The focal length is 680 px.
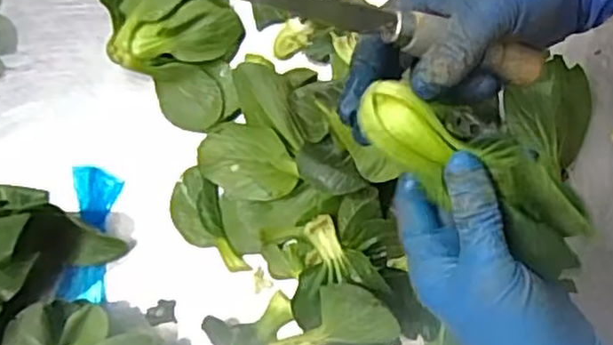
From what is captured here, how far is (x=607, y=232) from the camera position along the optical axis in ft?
1.48

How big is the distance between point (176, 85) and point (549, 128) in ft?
0.88

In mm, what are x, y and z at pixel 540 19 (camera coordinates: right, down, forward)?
(117, -76, 321)

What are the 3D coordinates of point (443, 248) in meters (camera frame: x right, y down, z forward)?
(0.065, 0.035, 0.311)

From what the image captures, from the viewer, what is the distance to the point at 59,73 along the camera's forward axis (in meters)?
0.54

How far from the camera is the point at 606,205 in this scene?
452mm

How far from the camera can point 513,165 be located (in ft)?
0.95

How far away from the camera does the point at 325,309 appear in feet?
1.47

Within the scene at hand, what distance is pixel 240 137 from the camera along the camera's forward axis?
490mm

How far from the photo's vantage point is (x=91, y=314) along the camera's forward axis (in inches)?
17.85

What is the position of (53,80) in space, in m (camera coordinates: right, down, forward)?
(-0.180, -0.069, 0.535)

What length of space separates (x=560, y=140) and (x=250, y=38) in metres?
0.24

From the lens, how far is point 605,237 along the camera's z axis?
0.45 m

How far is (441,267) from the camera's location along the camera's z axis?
30.8 centimetres
